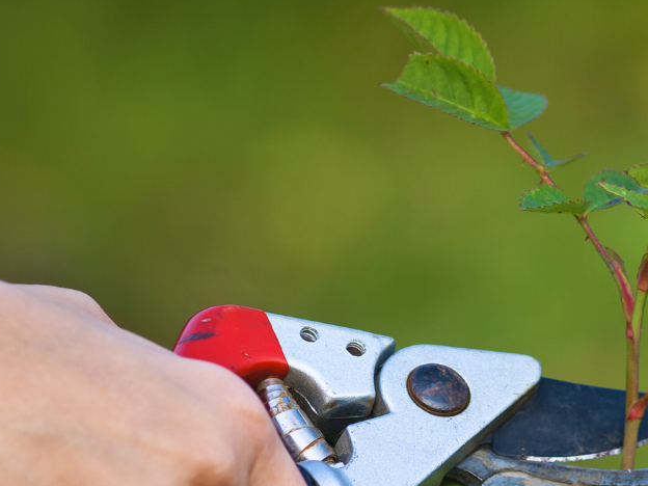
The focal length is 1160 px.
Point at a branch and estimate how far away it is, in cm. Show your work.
Pixel: (588, 231)
Endpoints: (510, 132), (629, 323)
Size in the image = √((629 − 510)² + (323 − 132)²) = 225 px
Physical size ≈ 5.9 cm
Depth = focal length × physical size / size in the image = 1160 × 5.9 / 225 = 30.4 cm
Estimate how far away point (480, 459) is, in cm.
31.7
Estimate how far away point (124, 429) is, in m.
0.23
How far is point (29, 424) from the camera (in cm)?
23.0
